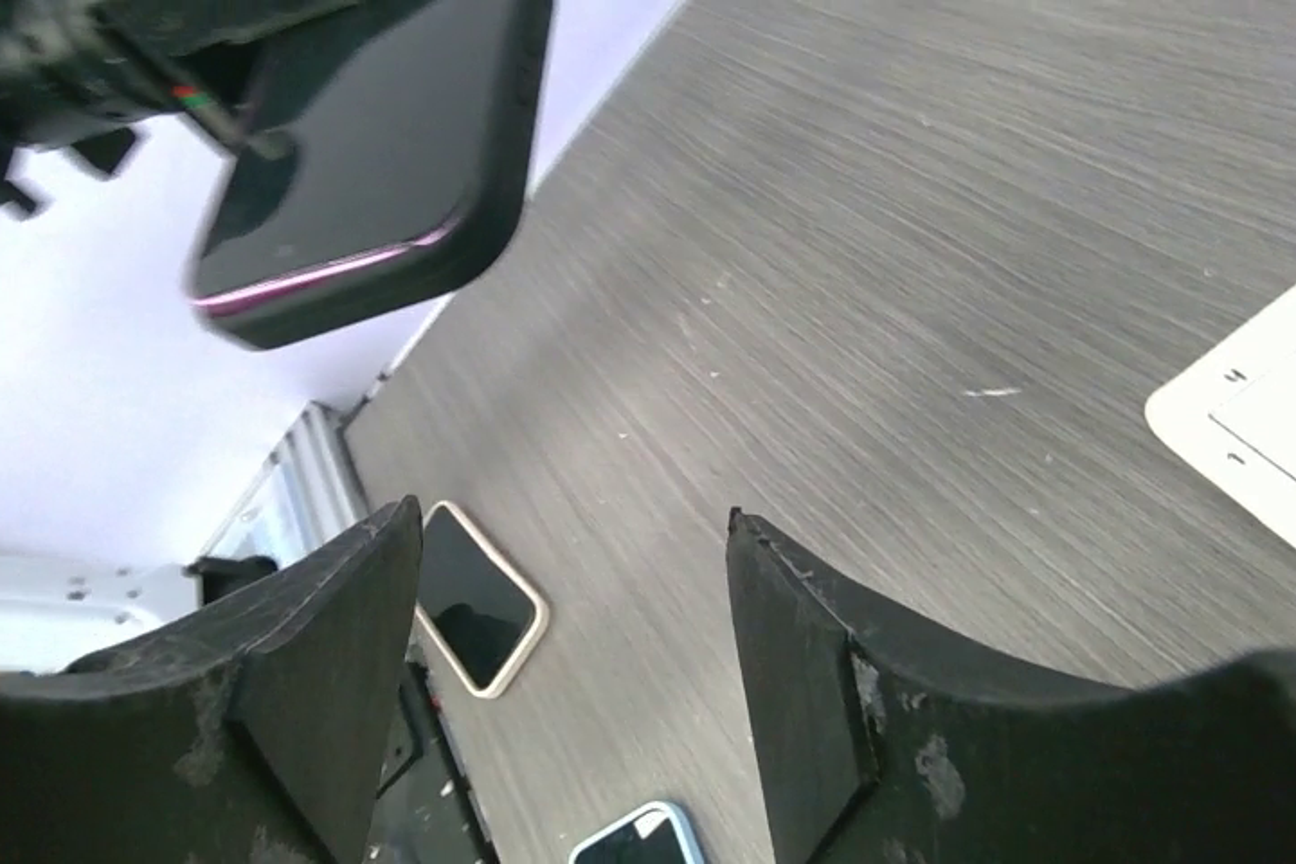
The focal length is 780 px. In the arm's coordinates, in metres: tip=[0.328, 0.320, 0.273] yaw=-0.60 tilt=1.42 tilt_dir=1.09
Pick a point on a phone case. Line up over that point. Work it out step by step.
Phone case: at (540, 607)
Spot straight below the gripper: (952, 706)
Error right in the image ≈ -0.232 m
Error up in the image ≈ 0.082 m
Image right, in the arm's axes = (cos(yaw), sin(yaw)) = (cos(-0.60), sin(-0.60)) = (0.825, -0.565)
Image up, in the arm's axes = (-sin(yaw), cos(yaw)) = (0.565, 0.825)
Move = error right * image right + error up * image up = -0.232 * (0.825, -0.565) + 0.082 * (0.565, 0.825) = (-0.145, 0.199) m
Goal = tip + move = (0.328, 0.320) + (-0.145, 0.199) = (0.183, 0.519) m
Distance to move = sqrt((-0.145)^2 + 0.199^2) = 0.246 m
Lined up before the move (within 0.02 m)? 0.246 >= 0.02, so no
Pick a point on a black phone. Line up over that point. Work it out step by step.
Black phone: at (371, 207)
Spot straight below the gripper: (952, 706)
Error right in the image ≈ -0.002 m
Error up in the image ≈ 0.042 m
Image right, in the arm's axes = (cos(yaw), sin(yaw)) = (cos(-0.60), sin(-0.60)) = (0.825, -0.565)
Image up, in the arm's axes = (-sin(yaw), cos(yaw)) = (0.565, 0.825)
Move = error right * image right + error up * image up = -0.002 * (0.825, -0.565) + 0.042 * (0.565, 0.825) = (0.022, 0.036) m
Goal = tip + move = (0.328, 0.320) + (0.022, 0.036) = (0.350, 0.356) m
Distance to move = sqrt(0.022^2 + 0.036^2) = 0.042 m
Lined up before the move (within 0.02 m)? 0.042 >= 0.02, so no
